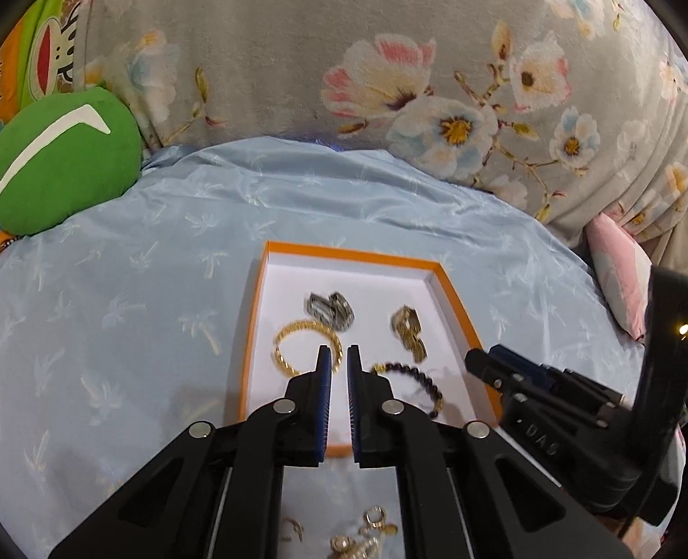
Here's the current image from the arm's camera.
**Question:** Would the point at (340, 269) be farther from the viewpoint than the point at (450, 274)? (yes/no)
**Answer:** no

**Question:** What is the distance between the camera and the point at (427, 97) (mm)? Reply in plain English.
**Answer:** From where the picture was taken, the point at (427, 97) is about 397mm away.

**Question:** Checking: how far is the point at (381, 246) from my camera right now (mm)? Reply in plain English.
**Answer:** Relative to the camera, the point at (381, 246) sits at a depth of 377mm.

